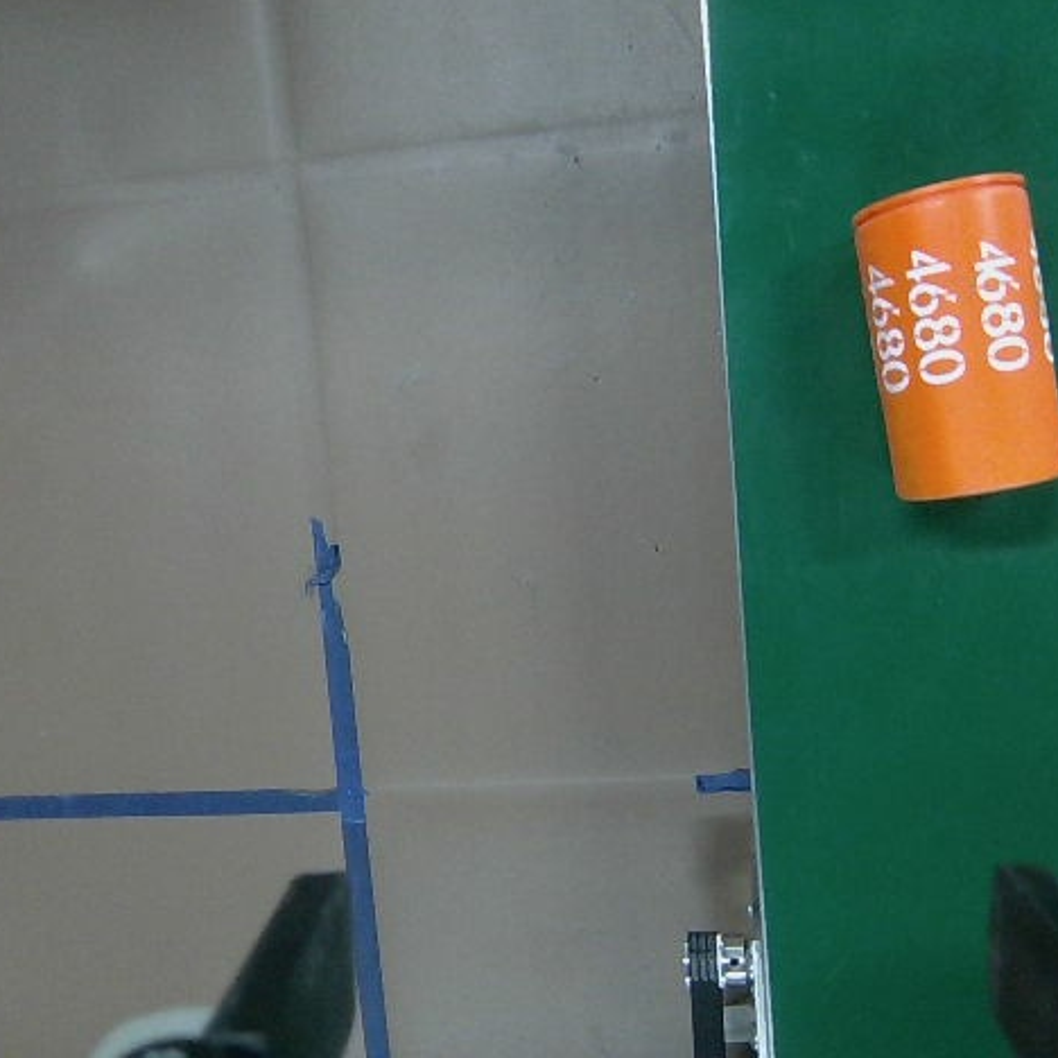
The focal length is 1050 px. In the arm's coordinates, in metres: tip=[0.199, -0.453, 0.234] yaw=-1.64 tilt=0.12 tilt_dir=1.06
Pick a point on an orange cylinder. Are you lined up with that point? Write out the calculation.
Orange cylinder: at (948, 249)
Going straight down, the gripper lands at: (693, 644)
Offset right in the picture ≈ 0.070 m
Offset up in the picture ≈ 0.122 m
Picture right, in the arm's axes = (cos(yaw), sin(yaw)) = (cos(-1.64), sin(-1.64)) = (-0.069, -0.998)
Picture up, in the arm's axes = (-sin(yaw), cos(yaw)) = (0.998, -0.069)
Move = offset right × picture right + offset up × picture up = 0.070 × (-0.069, -0.998) + 0.122 × (0.998, -0.069) = (0.117, -0.078) m
New position = tip + move = (0.199, -0.453) + (0.117, -0.078) = (0.316, -0.531) m
Length of the move = √(0.117² + (-0.078)²) = 0.141 m
Lined up (within 0.02 m)? 0.141 ≥ 0.02, so no
